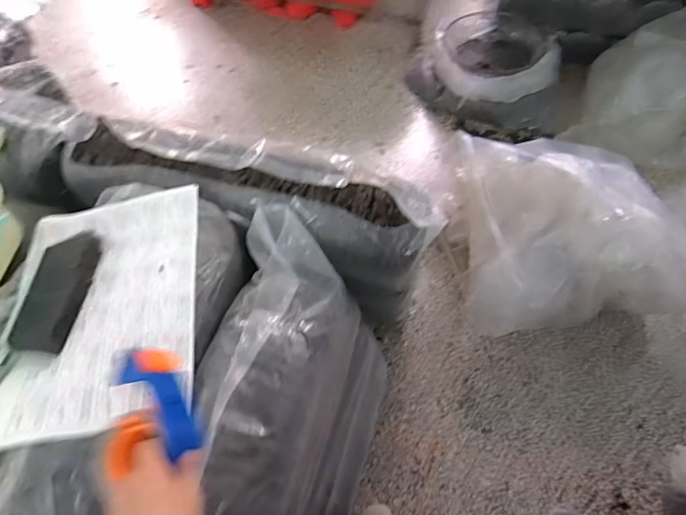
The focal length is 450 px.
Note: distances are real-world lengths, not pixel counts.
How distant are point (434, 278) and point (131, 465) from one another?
132.5 centimetres

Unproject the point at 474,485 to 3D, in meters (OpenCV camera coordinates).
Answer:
(0.403, 0.696, 1.345)

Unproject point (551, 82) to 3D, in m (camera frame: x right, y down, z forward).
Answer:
(0.902, -0.757, 1.880)

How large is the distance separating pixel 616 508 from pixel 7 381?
156.3 centimetres

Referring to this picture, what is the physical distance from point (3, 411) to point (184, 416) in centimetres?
33.4

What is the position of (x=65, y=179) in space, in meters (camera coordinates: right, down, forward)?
(-0.567, -0.161, 0.970)

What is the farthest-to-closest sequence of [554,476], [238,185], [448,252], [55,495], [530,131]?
[530,131], [448,252], [554,476], [238,185], [55,495]

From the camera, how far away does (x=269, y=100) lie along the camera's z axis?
2.223 m

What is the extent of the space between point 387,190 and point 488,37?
1827 mm

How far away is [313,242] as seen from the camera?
839 mm

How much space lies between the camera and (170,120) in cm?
222.4

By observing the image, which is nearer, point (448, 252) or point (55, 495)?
point (55, 495)

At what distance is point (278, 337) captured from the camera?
2.418 feet

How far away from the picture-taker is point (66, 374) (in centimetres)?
69.3

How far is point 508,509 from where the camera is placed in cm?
130.5

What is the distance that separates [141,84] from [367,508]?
89.18 inches

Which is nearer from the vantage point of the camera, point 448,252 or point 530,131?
point 448,252

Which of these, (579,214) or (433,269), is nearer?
(579,214)

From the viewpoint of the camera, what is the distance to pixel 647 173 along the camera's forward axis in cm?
217.2

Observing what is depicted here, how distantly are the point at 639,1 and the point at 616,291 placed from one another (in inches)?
54.47

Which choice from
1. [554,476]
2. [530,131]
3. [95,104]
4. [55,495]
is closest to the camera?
[55,495]

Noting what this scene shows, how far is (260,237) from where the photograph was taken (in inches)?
33.18

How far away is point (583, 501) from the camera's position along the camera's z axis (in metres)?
1.314
